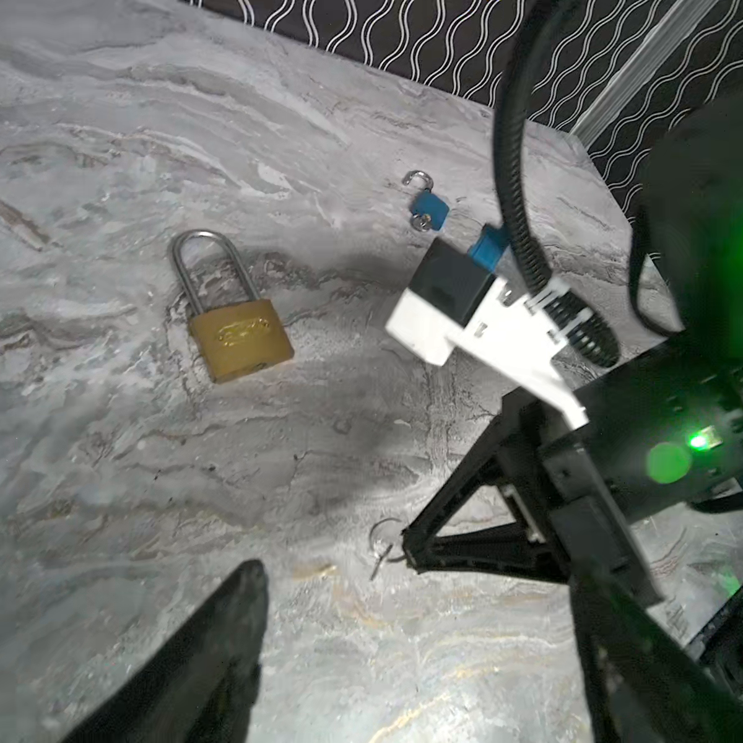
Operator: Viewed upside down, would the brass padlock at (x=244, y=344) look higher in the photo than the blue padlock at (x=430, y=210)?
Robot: yes
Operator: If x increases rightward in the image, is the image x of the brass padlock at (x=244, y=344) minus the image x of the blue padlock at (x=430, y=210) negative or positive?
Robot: negative
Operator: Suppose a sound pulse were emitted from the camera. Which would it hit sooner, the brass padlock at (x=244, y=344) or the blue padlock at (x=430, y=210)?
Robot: the brass padlock
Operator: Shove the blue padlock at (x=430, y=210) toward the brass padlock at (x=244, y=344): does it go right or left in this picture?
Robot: left
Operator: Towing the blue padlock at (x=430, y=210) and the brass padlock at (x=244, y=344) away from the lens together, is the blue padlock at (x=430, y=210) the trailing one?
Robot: no
